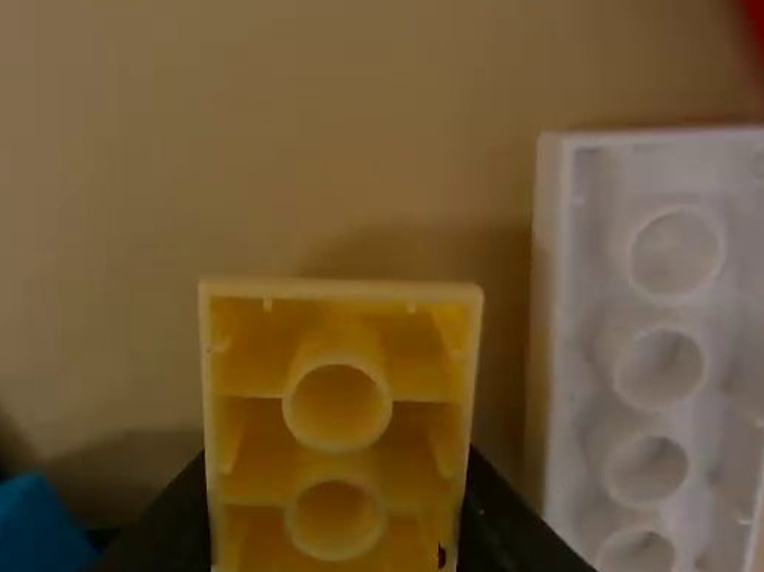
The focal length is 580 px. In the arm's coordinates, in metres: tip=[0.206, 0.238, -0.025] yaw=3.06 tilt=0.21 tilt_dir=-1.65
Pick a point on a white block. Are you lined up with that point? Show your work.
White block: pixel (654, 381)
Going straight down, the gripper lands at: (335, 471)
Error right in the image ≈ 0.048 m
Error up in the image ≈ 0.019 m
Image right, in the arm's axes = (cos(yaw), sin(yaw)) = (cos(3.06), sin(3.06)) = (-0.997, 0.082)
Image up, in the arm's axes = (-sin(yaw), cos(yaw)) = (-0.082, -0.997)
Move = error right * image right + error up * image up = 0.048 * (-0.997, 0.082) + 0.019 * (-0.082, -0.997) = (-0.049, -0.015) m
Goal = tip + move = (0.206, 0.238) + (-0.049, -0.015) = (0.157, 0.223) m
Distance to move = sqrt((-0.049)^2 + (-0.015)^2) = 0.051 m
Lined up (within 0.02 m)? 0.051 >= 0.02, so no
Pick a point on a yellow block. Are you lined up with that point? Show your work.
Yellow block: pixel (338, 453)
Going straight down, the gripper lands at: (335, 471)
Error right in the image ≈ 0.001 m
Error up in the image ≈ 0.015 m
Image right, in the arm's axes = (cos(yaw), sin(yaw)) = (cos(3.06), sin(3.06)) = (-0.997, 0.082)
Image up, in the arm's axes = (-sin(yaw), cos(yaw)) = (-0.082, -0.997)
Move = error right * image right + error up * image up = 0.001 * (-0.997, 0.082) + 0.015 * (-0.082, -0.997) = (-0.002, -0.015) m
Goal = tip + move = (0.206, 0.238) + (-0.002, -0.015) = (0.204, 0.223) m
Distance to move = sqrt((-0.002)^2 + (-0.015)^2) = 0.015 m
Lined up (within 0.02 m)? 0.015 < 0.02, so yes
